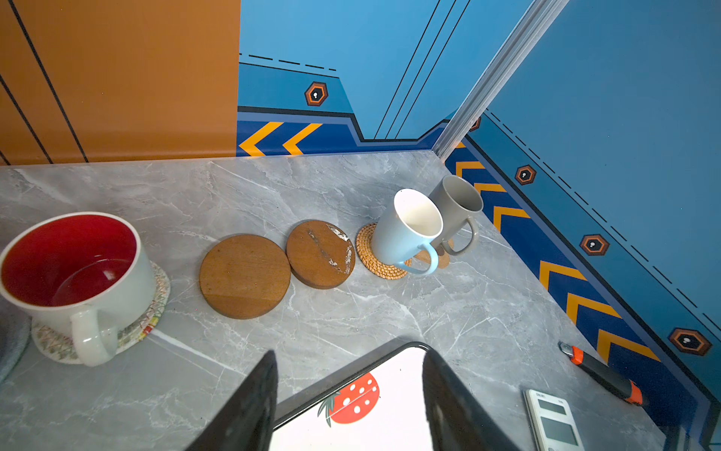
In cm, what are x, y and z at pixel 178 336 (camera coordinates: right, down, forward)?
(-18.7, 11.7, 27.3)

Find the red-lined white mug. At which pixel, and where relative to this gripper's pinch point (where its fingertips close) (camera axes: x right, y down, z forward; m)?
(70, 265), offset (-0.277, -0.010, 0.155)

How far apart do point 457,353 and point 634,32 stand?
61.7 cm

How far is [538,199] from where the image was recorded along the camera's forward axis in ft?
2.00

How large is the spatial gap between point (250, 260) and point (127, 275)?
137mm

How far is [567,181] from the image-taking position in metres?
0.56

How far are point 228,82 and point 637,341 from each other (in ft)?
2.88

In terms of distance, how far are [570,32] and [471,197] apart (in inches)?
16.11

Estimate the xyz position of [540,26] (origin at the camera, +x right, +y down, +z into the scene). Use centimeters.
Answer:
(41.1, -39.4, 54.6)

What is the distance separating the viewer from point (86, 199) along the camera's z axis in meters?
0.32

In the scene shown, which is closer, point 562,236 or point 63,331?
point 63,331

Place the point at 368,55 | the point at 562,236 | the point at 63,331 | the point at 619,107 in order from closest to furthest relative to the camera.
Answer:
the point at 63,331 → the point at 368,55 → the point at 619,107 → the point at 562,236

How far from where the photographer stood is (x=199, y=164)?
412mm

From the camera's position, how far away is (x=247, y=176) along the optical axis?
1.424 ft

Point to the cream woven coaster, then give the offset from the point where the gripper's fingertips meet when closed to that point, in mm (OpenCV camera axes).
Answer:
[156, 301], offset (-215, 32, 184)

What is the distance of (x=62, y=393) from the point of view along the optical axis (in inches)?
8.68

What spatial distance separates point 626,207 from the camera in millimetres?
494

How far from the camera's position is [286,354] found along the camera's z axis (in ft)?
0.99

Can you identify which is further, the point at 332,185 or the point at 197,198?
the point at 332,185
